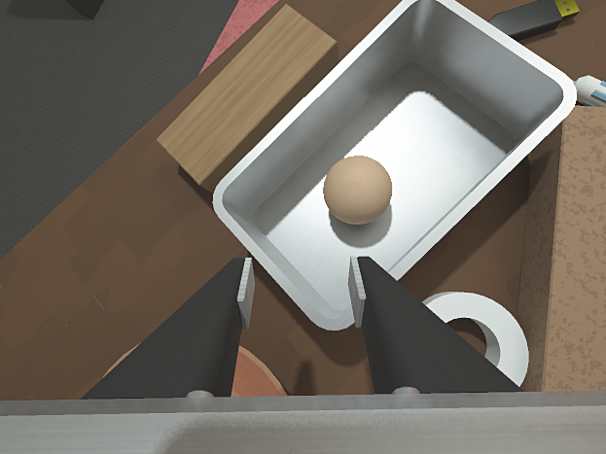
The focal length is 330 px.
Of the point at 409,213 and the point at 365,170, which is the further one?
the point at 409,213

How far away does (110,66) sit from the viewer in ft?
4.24

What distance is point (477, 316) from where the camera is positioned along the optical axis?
0.568ft

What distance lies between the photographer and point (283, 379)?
204mm

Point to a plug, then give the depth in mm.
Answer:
(534,17), 204 mm

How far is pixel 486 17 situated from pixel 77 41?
1.66 m

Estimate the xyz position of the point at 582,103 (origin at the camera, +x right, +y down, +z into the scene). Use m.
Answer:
(0.165, -0.073, 0.194)

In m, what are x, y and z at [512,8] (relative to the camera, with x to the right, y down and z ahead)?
(0.138, -0.144, 0.217)

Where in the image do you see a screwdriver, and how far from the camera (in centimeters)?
[594,92], 18.7 centimeters

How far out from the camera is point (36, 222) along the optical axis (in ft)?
4.05

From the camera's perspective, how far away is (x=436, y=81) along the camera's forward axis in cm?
21.5

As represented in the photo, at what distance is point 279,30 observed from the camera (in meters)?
0.21

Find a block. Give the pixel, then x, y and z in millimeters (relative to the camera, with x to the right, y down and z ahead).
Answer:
(250, 97), at (-33, -81, 207)

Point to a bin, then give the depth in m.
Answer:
(405, 117), 0.214 m

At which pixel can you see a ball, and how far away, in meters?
(357,190), 0.172 meters

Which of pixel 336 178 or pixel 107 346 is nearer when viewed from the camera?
pixel 336 178

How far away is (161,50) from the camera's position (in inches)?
49.66

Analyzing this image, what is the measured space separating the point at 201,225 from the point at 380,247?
4.85 inches

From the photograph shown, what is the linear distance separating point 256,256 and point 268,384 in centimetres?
7.8

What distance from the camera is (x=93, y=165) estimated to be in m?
1.23

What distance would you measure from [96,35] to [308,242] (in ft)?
5.27
